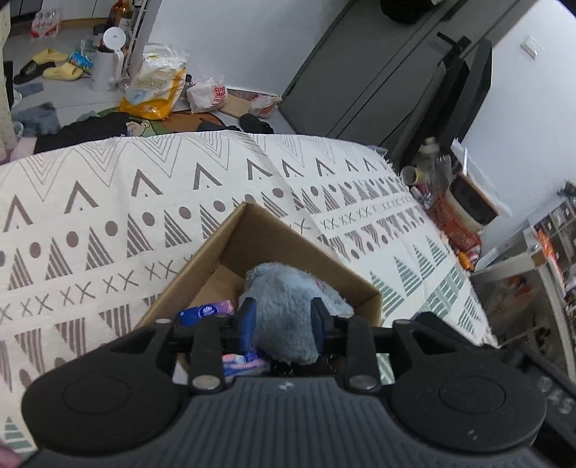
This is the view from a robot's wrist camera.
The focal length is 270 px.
Camera-to-patterned blanket at x=108, y=202 range, in cm?
=> 25.2
How far is the grey-blue plush toy at x=284, y=310 from me, looking through this camera, in cm?
=> 19.3
Could you check if the spot at pixel x=387, y=115 is closer to the camera than 80 centimeters?
=> no
Which of the cardboard box at x=252, y=238 and the spot at pixel x=306, y=151 is the camera farther from?
=> spot at pixel x=306, y=151
Using depth, how far is the cardboard box at x=252, y=238 from the patterned blanket at x=108, y=202, in cm?
=> 17.2
